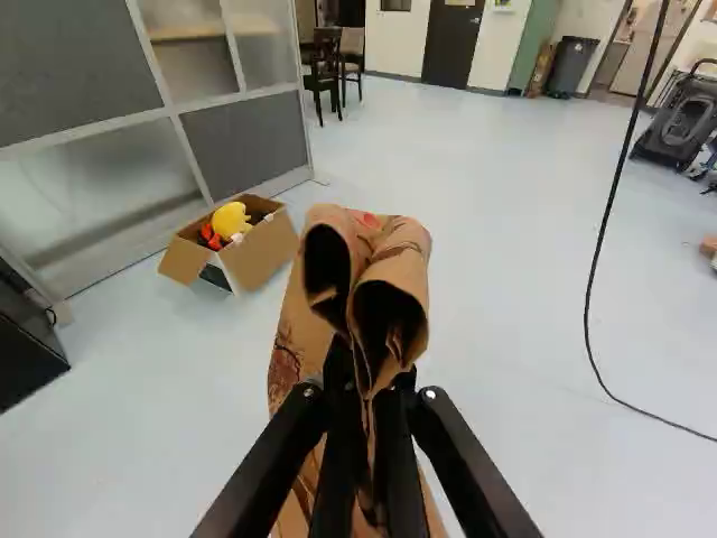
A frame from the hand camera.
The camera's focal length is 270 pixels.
Q1. Check whether pixel [316, 149] lies at a greater depth than the partition at [124, 191]. (Y/N)
A1. Y

Q2. Pick the nearer of pixel [83, 14] and pixel [636, 144]. Reply in plain English.
A2. Pixel [83, 14] is nearer.

Q3. Quick one: depth of pixel [437, 316]? Reply in plain English.
A3. Depth: 4.2 ft.

Q4. Looking at this photo, what's the depth of pixel [186, 457]? Reply in plain English.
A4. Its depth is about 2.8 ft.

Q5. Pixel [496, 159] is it farther from camera than pixel [529, 502]? (Y/N)
A5. Y

